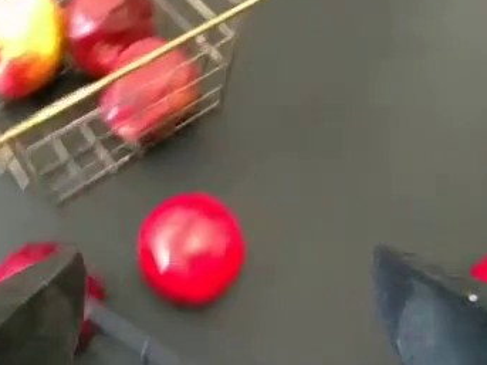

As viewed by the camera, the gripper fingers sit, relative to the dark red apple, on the right.
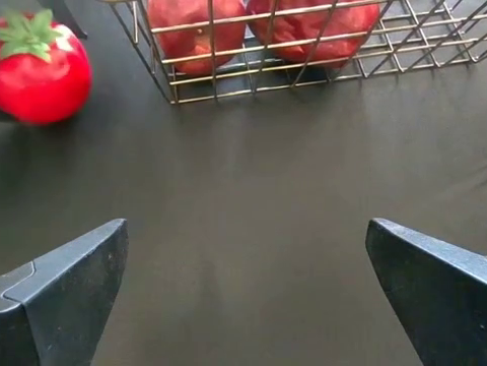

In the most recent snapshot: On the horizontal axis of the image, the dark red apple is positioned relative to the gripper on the right.
